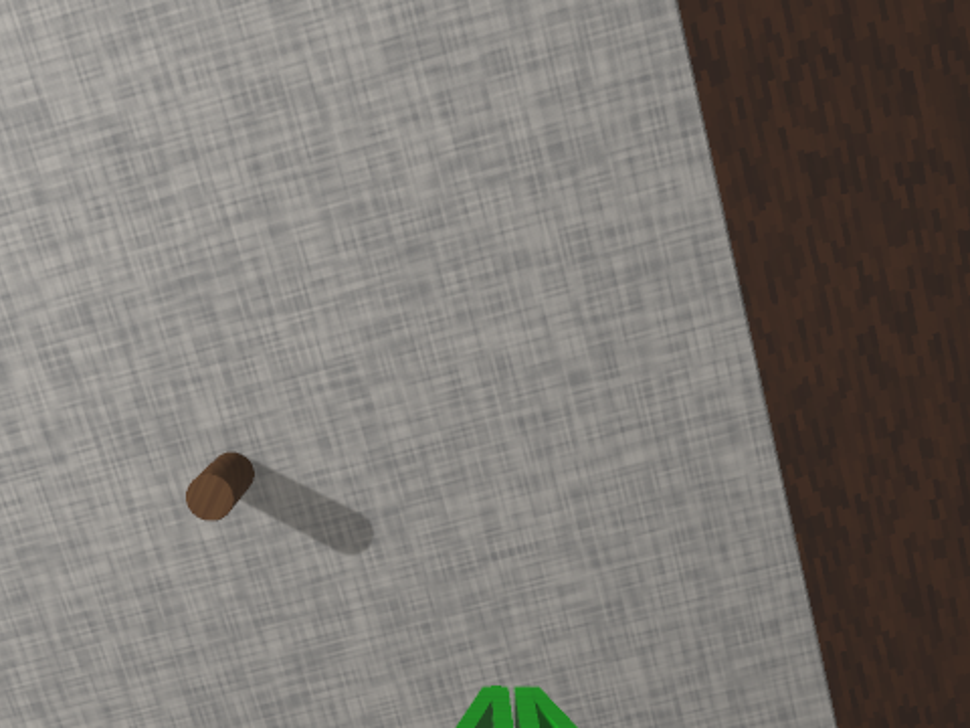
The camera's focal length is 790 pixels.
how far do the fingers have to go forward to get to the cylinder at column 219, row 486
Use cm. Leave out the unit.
25.8
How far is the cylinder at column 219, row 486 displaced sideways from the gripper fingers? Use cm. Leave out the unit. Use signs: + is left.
+12.7
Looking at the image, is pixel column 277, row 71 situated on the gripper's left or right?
left
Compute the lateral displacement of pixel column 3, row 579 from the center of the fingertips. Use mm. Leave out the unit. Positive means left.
+268
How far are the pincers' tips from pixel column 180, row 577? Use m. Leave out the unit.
0.361
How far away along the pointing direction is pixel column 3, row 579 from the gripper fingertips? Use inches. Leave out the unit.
11.9
